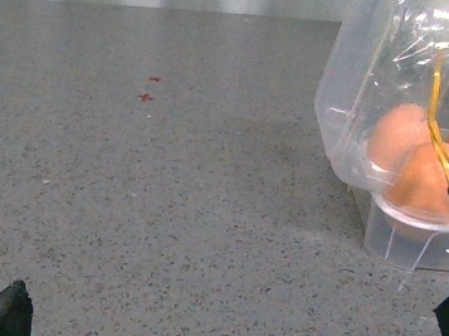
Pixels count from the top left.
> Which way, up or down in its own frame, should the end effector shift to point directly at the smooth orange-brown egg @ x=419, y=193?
down
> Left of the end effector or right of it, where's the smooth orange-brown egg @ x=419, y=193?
right
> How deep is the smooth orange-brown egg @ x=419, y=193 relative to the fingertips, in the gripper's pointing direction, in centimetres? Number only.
13.3
